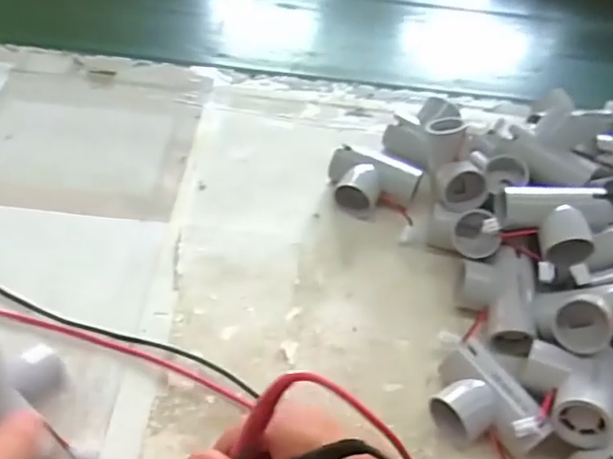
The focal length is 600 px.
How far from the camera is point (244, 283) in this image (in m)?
0.450

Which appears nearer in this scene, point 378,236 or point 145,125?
point 378,236

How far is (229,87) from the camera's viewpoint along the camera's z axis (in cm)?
59.3

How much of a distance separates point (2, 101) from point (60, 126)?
0.216 feet

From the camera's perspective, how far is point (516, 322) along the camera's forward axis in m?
0.417

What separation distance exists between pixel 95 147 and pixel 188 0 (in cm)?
140.4

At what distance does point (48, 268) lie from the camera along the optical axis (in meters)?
0.443

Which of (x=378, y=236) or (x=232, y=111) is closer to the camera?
(x=378, y=236)

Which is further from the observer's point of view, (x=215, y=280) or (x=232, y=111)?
(x=232, y=111)

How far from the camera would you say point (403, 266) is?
1.553ft

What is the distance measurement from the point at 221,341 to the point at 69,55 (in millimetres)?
359

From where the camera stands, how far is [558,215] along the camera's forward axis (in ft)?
1.411

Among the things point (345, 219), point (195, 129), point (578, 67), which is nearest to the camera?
point (345, 219)

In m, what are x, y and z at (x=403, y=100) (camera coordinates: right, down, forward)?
(0.097, -0.129, 0.593)

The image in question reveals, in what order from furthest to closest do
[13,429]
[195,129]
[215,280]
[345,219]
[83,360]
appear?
[195,129] > [345,219] > [215,280] > [83,360] > [13,429]

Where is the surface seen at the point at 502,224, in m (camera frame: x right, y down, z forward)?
(0.144, -0.004, 0.438)

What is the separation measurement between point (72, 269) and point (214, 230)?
0.361 feet

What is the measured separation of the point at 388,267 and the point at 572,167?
16.2 centimetres

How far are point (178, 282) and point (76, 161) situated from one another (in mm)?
162

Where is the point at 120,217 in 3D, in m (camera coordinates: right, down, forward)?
(-0.151, -0.009, 0.483)

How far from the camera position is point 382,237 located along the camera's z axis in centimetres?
49.0

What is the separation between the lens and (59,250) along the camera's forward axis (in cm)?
45.5

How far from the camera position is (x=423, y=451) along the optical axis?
38.1 cm
